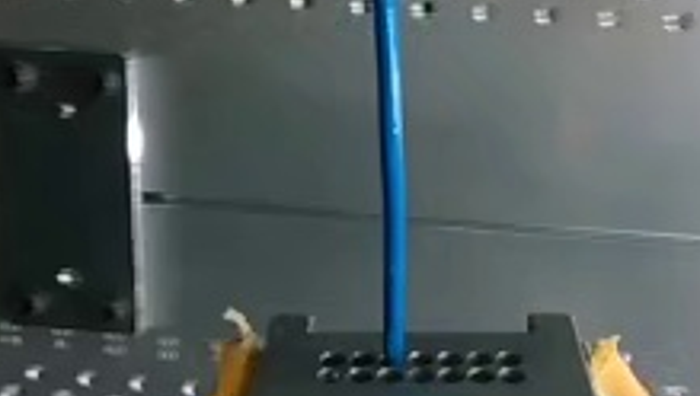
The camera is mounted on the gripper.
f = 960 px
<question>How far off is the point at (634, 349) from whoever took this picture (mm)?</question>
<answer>320 millimetres</answer>
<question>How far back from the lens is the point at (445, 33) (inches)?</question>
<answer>12 inches</answer>
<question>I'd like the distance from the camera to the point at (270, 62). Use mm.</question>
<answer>325 millimetres</answer>
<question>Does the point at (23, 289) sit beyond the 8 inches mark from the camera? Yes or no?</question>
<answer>yes</answer>
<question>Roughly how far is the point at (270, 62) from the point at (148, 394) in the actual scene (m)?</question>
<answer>0.13 metres</answer>
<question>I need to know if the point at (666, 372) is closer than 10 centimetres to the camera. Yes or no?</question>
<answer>no</answer>
